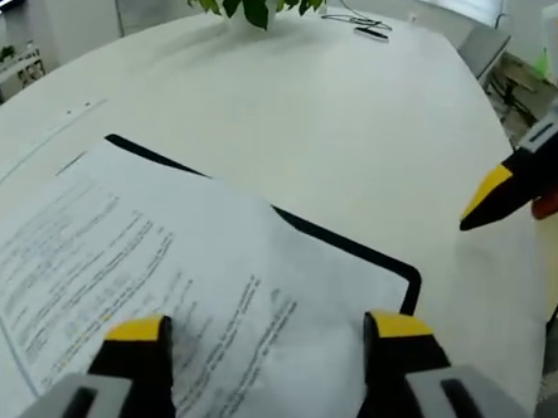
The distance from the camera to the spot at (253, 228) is 157 millimeters.
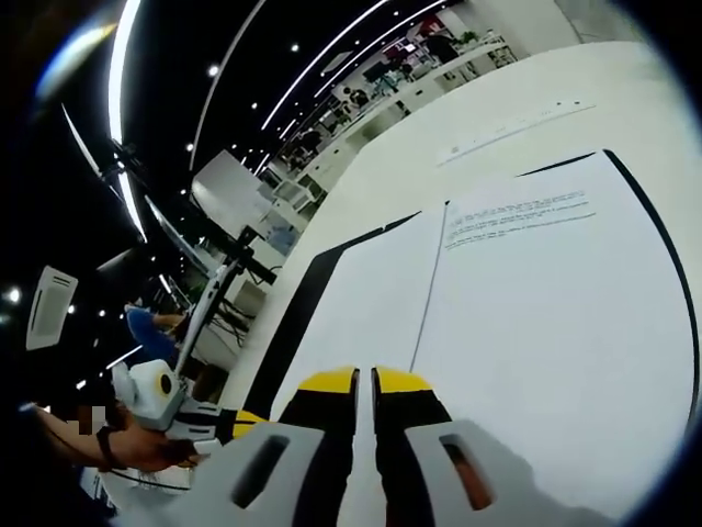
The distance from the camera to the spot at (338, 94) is 4351 millimeters.
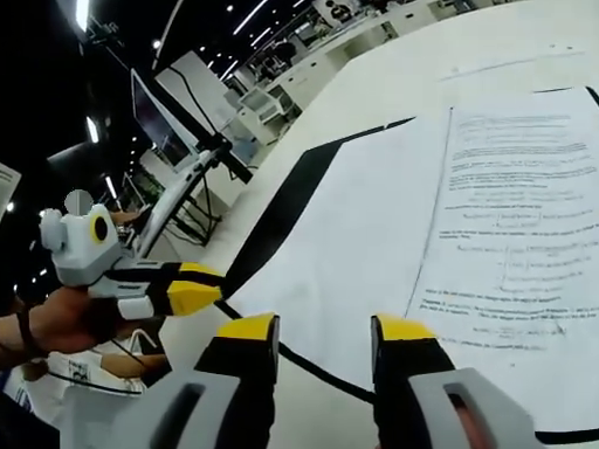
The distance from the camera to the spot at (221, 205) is 1867 millimeters.
